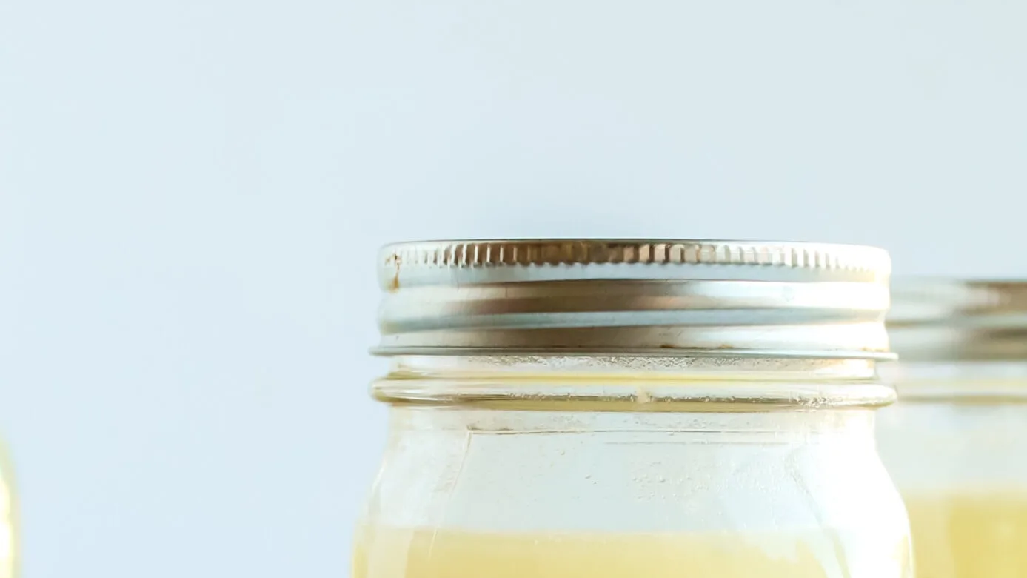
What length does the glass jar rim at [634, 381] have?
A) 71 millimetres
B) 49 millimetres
A) 71 millimetres
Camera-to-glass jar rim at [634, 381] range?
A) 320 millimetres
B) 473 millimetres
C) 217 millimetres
B) 473 millimetres
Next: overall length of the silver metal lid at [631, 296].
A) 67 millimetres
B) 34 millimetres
A) 67 millimetres
